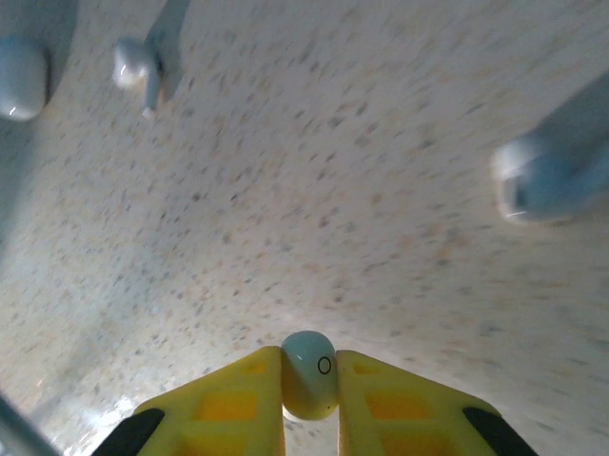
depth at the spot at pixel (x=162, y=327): 179 mm.
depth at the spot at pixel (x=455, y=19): 105 mm.
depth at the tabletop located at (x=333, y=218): 129 mm.
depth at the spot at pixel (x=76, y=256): 213 mm.
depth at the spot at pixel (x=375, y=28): 117 mm.
